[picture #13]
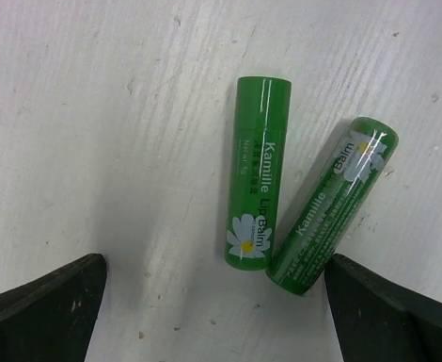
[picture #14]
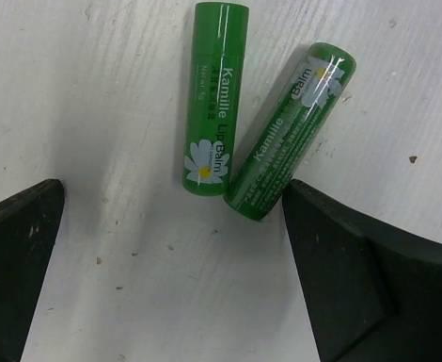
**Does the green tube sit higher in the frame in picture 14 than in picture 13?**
Yes.

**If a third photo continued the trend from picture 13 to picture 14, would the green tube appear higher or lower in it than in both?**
Higher.

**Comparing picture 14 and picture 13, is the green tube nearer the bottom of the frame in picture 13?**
Yes.

